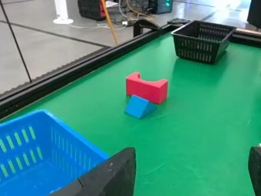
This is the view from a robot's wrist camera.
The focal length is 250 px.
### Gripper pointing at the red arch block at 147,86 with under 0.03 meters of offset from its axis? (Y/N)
N

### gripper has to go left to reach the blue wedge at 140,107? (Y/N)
Y

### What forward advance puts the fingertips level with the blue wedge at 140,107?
Estimated 24.1 centimeters.

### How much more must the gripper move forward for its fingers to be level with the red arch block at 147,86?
27.4 centimeters.

